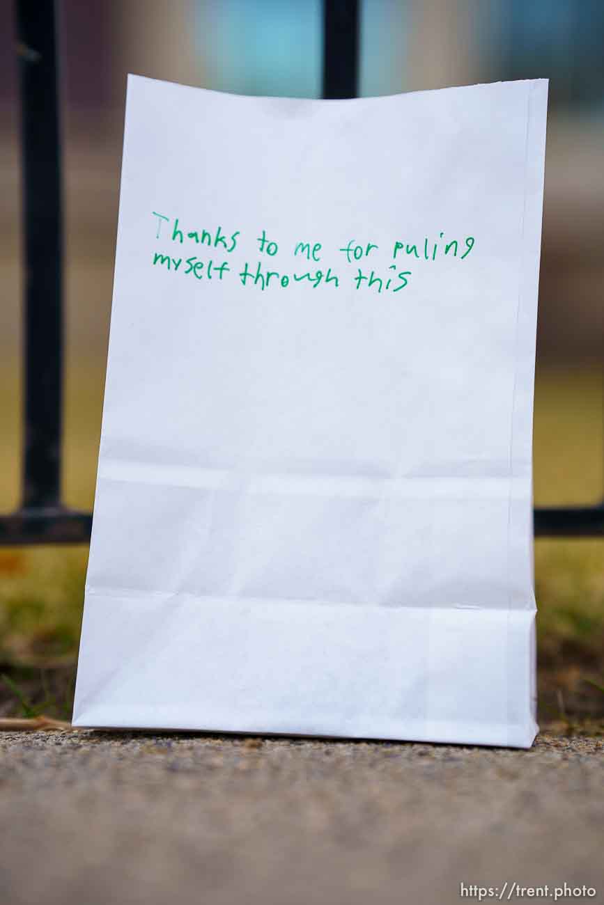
What's your best estimate of how long the white paper bag seen at (x=319, y=420) is?
A. 141 mm
B. 235 mm
C. 392 mm
=> B. 235 mm
Looking at this photo, what's the depth of the white paper bag seen at (x=319, y=420)?
A. 1088 mm
B. 535 mm
=> B. 535 mm
Confirm or deny: the white paper bag seen at (x=319, y=420) is wider than 300 mm.
A. Yes
B. No
=> B. No
